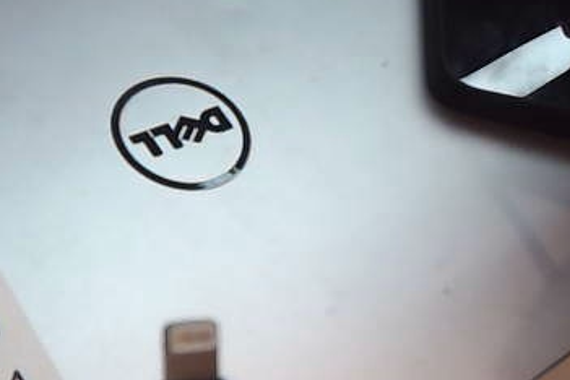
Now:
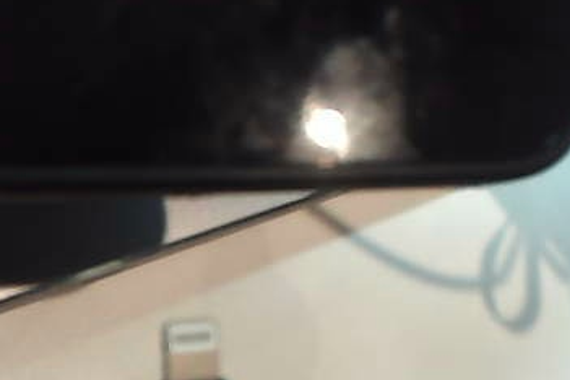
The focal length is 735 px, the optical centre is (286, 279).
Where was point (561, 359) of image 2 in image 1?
out of view
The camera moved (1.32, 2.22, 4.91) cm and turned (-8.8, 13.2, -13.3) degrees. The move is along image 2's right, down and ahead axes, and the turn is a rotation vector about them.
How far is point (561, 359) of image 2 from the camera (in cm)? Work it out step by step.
Same point in image 1: out of view, so can't triangulate
Estimated depth ≈ 24.0 cm
